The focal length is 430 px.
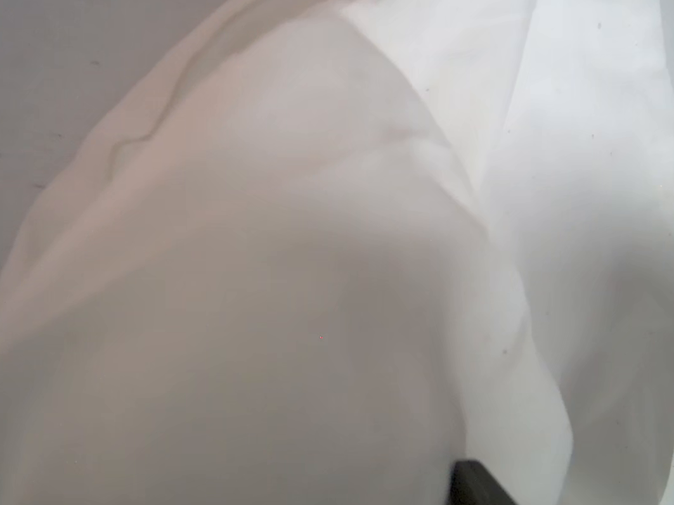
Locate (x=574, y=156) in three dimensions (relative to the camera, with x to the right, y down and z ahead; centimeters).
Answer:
(9.7, -3.7, 17.8)

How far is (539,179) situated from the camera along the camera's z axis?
165 mm

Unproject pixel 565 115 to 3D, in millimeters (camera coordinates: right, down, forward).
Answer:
(89, -51, 168)

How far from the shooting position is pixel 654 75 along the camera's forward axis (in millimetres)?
207

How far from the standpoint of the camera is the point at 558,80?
0.161 metres

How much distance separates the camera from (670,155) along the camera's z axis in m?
0.233

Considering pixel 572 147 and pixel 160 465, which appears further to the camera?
pixel 572 147

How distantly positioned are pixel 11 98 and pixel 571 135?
7.27 inches

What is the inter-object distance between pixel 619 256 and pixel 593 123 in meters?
0.069

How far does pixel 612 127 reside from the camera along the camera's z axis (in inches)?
7.57

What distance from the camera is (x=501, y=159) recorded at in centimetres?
14.8

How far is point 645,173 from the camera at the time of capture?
219 millimetres

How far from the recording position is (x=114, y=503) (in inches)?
2.40

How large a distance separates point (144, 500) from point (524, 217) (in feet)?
0.489

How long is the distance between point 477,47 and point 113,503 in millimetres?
130
